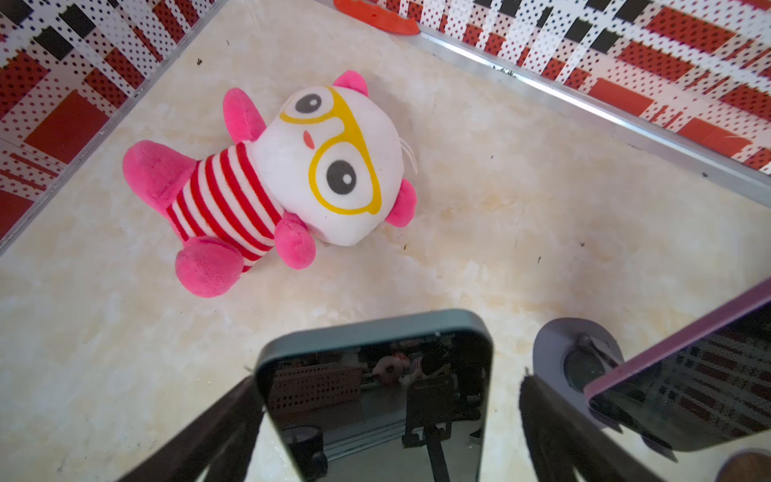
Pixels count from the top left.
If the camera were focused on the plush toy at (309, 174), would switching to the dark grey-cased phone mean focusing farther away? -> No.
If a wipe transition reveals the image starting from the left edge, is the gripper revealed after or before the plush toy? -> After.
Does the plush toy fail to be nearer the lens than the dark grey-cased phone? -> Yes.
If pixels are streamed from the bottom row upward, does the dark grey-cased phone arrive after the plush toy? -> No.
